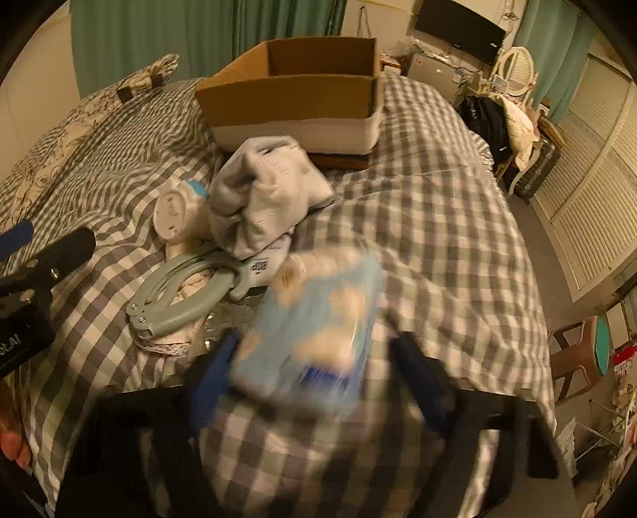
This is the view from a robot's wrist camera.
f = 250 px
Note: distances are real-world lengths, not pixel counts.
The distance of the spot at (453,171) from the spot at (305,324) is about 20.2 cm.
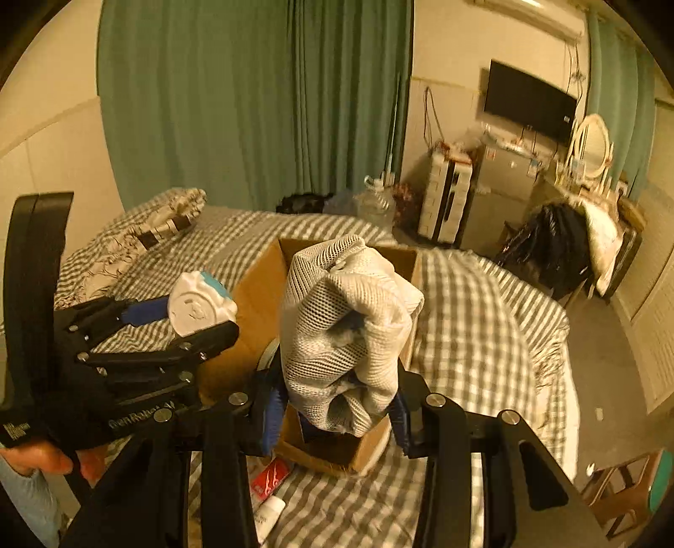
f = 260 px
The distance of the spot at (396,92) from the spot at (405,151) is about 49.4 cm.
